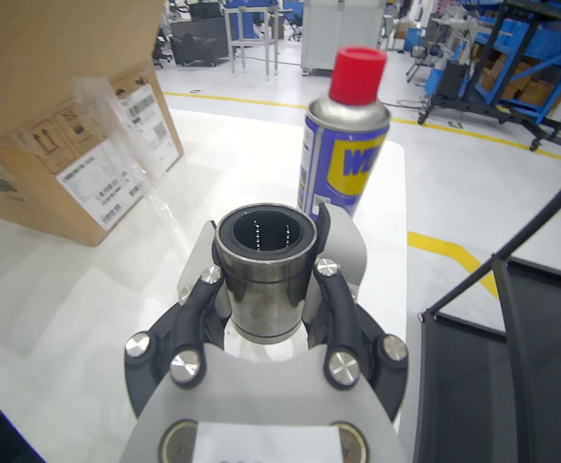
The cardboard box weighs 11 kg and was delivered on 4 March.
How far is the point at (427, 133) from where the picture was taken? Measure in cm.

175.2

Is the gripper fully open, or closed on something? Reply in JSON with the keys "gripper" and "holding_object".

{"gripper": "closed", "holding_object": true}

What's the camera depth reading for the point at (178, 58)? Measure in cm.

349.3

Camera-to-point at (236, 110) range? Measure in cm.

223.6

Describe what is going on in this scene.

A gripper with dark linkages holds a shiny metal cylinder with a black-lined opening over a white table. A blue and yellow spray can with a red cap stands behind it, and a cardboard box with printed labels is on the left. The background is a workshop with a pale floor, yellow floor lines, carts and other equipment.

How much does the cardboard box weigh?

The cardboard box weighs 11 kg.

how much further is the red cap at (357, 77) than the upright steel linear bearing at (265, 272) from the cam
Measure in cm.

3.9

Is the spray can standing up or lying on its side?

Standing up

